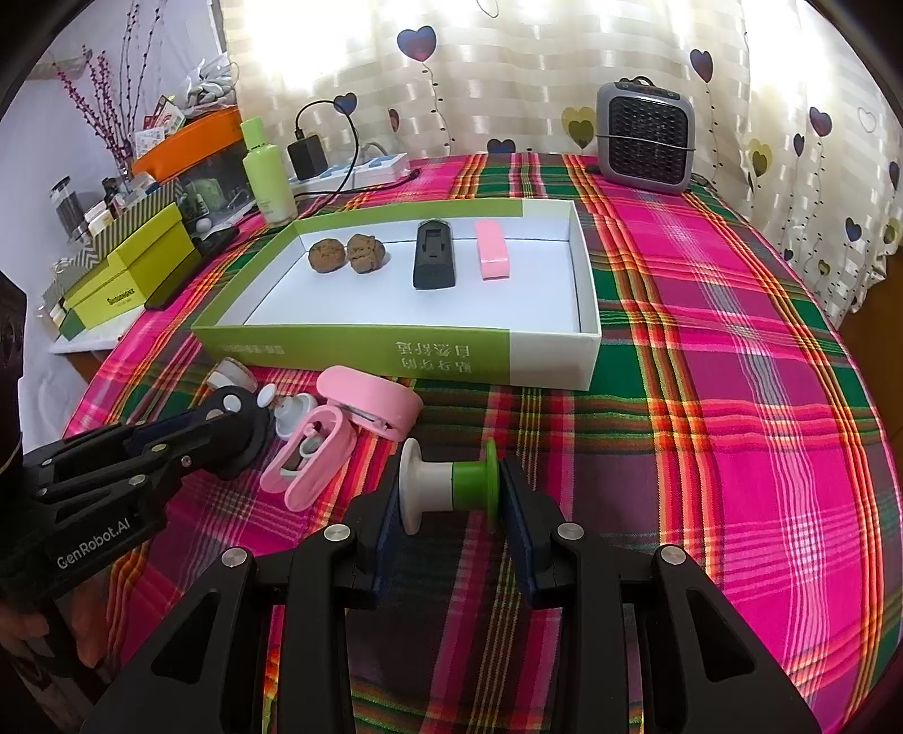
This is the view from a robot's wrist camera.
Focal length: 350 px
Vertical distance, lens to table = 12.8 cm
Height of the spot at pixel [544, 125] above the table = 4.1 cm
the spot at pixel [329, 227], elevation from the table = 2.4 cm
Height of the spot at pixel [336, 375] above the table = 2.3 cm
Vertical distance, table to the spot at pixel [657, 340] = 0.0 cm
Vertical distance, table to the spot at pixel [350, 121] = 8.8 cm
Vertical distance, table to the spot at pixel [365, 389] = 2.2 cm
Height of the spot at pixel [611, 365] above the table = 0.0 cm
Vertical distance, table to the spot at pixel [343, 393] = 2.2 cm
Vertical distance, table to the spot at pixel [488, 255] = 2.0 cm
